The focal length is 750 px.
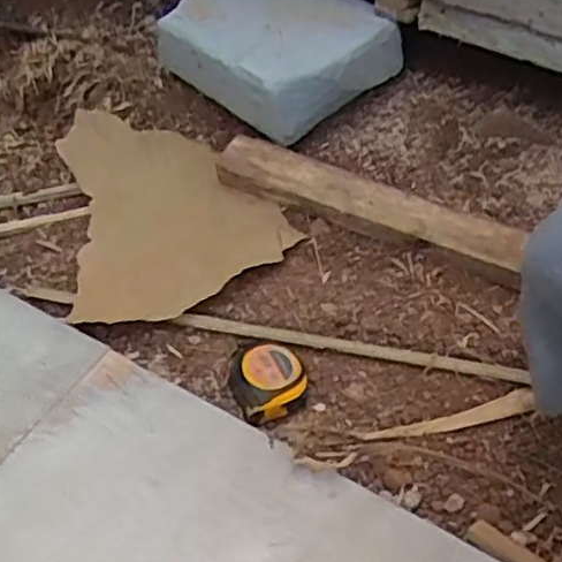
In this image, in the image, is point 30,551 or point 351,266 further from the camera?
point 351,266

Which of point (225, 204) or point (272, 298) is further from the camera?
point (225, 204)

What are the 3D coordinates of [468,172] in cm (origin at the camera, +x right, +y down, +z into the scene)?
(23.4, -13.6, 93.0)

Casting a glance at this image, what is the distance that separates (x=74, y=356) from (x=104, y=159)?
1.174 ft

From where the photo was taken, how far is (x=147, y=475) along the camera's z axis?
0.685m

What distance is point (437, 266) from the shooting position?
0.853 m

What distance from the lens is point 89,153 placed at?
1047mm

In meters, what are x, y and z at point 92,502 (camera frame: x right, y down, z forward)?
(-0.170, 0.201, 0.674)

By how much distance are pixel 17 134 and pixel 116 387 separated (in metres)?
0.592

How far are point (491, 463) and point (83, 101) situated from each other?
77.6 centimetres

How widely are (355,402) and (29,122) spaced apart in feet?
2.388

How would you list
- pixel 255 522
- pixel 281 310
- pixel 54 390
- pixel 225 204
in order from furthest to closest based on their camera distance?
pixel 225 204, pixel 281 310, pixel 54 390, pixel 255 522

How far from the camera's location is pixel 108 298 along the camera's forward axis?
0.882 metres

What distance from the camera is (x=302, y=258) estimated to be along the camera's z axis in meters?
0.905

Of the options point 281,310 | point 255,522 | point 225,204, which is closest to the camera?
point 255,522

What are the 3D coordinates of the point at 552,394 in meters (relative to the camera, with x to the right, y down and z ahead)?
(0.233, 0.098, 0.636)

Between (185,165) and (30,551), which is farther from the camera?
(185,165)

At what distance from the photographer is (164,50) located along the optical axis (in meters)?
1.028

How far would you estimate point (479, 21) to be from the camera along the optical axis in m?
0.847

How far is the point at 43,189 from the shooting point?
3.494 ft

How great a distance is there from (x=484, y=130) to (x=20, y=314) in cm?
60.1

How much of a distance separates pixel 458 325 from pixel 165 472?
1.139 feet

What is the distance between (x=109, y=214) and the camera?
984 mm
